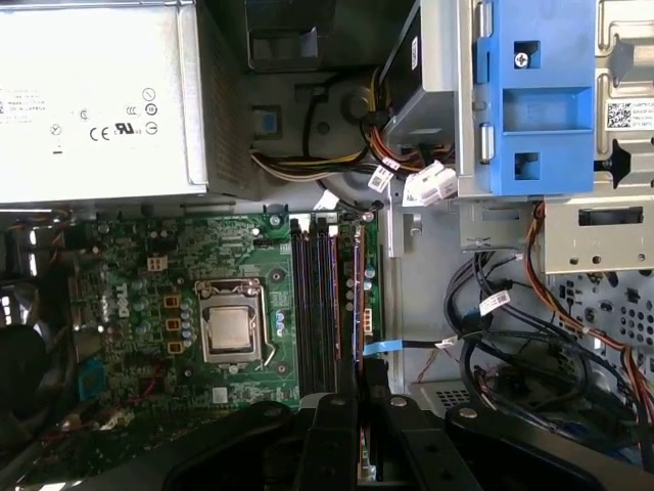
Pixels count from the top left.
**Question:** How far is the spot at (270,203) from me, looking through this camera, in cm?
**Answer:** roughly 31.9 cm

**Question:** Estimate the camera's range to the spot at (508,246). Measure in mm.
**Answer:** roughly 278 mm

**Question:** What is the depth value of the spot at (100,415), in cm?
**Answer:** roughly 32.1 cm

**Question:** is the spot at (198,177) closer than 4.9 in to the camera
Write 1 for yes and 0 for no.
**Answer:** 0

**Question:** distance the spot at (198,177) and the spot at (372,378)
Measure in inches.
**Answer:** roughly 4.2 in

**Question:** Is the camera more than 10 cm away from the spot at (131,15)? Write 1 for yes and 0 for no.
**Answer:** 1

